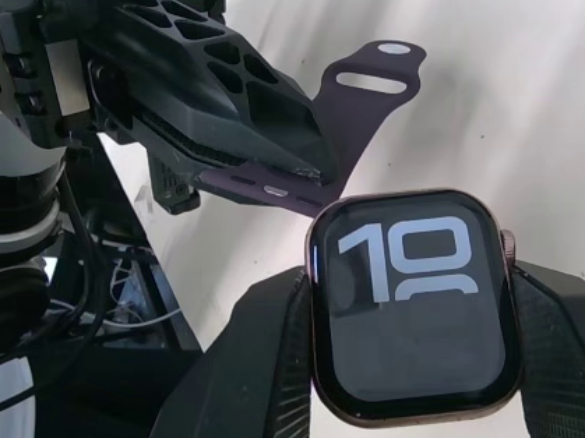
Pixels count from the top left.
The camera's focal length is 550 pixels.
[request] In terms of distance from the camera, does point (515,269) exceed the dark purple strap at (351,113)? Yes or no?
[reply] no
